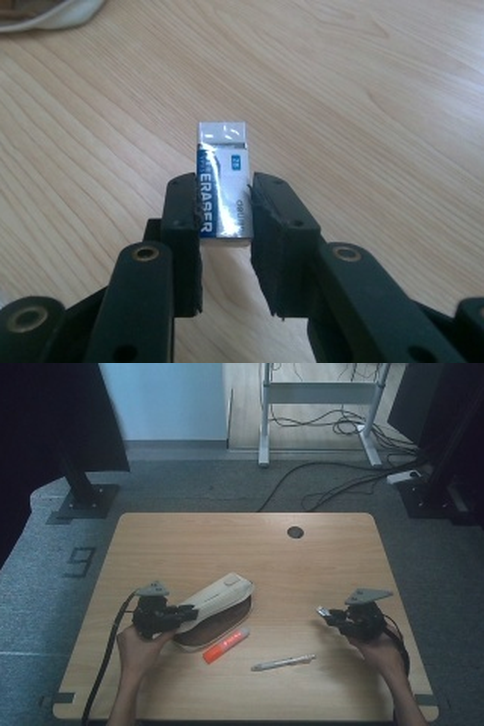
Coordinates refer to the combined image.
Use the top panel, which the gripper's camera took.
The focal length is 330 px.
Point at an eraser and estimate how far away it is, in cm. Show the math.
Pixel: (224, 188)
Opposite edges: (221, 124), (226, 242)
Span in the image = √((226 − 221)² + (242 − 124)²) = 118 px
Real span ≈ 3.4 cm
Depth = focal length × real span ÷ span in the image = 330 × 3.4 ÷ 118 = 9.5 cm
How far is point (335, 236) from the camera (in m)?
0.144
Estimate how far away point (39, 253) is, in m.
0.148
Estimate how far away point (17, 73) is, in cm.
20.4
